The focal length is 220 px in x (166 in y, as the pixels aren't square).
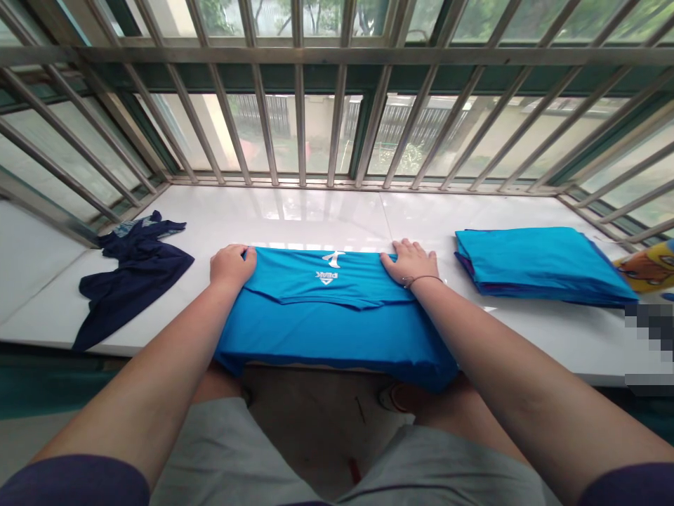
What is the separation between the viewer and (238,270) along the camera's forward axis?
442 millimetres

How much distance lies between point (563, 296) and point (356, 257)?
42.3cm

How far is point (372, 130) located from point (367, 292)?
577mm

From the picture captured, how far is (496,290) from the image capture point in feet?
1.632

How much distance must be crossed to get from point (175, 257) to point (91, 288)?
7.29 inches

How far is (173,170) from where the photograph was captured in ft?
2.454

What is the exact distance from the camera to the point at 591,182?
82.9 cm

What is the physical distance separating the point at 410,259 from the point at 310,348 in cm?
32.3

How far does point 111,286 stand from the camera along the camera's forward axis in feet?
1.381

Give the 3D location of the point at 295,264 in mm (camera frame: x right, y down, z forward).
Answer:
(-103, 37, 525)

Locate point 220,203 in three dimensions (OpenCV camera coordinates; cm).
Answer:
(-45.4, -25.7, 79.2)

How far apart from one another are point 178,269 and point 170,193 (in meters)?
0.504

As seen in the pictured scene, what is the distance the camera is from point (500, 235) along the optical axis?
60.0 centimetres

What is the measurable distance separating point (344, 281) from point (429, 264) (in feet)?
0.652

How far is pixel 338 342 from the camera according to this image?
1.379ft

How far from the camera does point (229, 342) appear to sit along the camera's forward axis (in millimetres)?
395

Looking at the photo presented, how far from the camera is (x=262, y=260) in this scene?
51.5cm

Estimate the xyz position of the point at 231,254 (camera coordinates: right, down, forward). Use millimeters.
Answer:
(-230, 6, 450)
